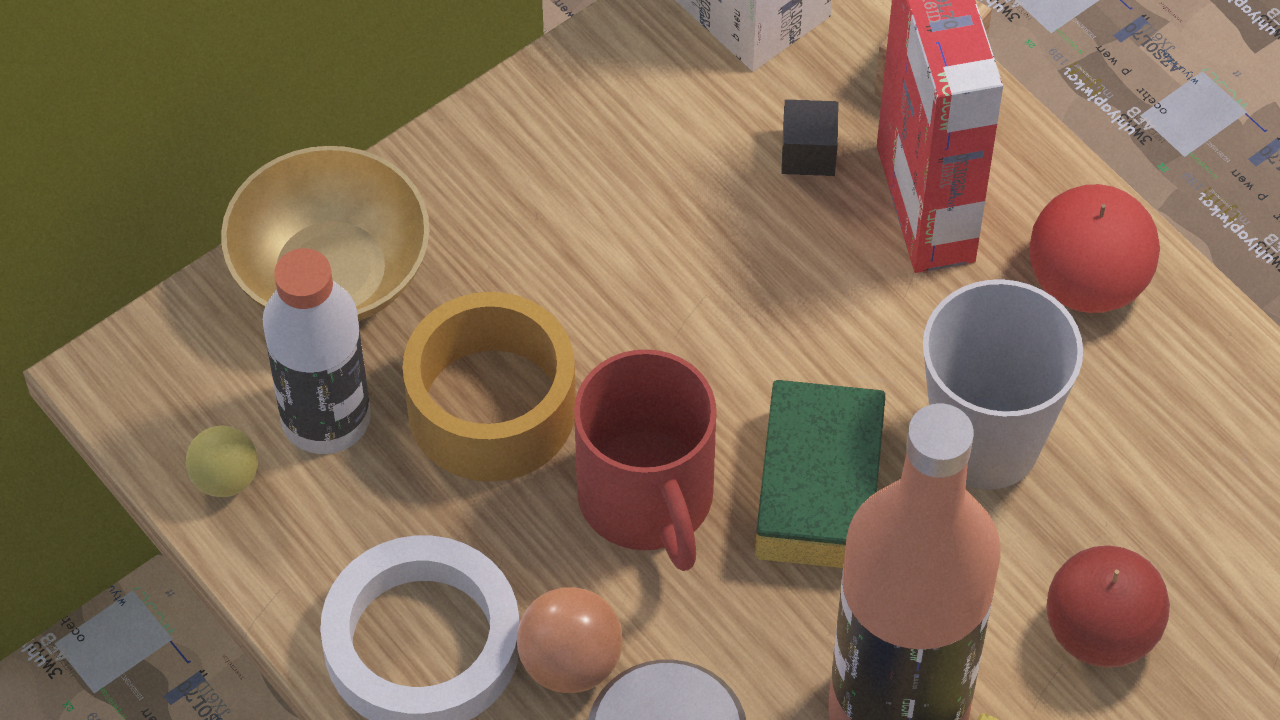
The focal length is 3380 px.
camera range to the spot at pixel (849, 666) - 1.73 m
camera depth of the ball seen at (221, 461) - 1.86 m
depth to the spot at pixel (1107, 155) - 3.04 m
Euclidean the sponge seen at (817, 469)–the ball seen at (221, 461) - 0.33 m
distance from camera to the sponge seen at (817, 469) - 1.86 m
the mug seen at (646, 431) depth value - 1.91 m
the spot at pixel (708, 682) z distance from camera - 1.79 m
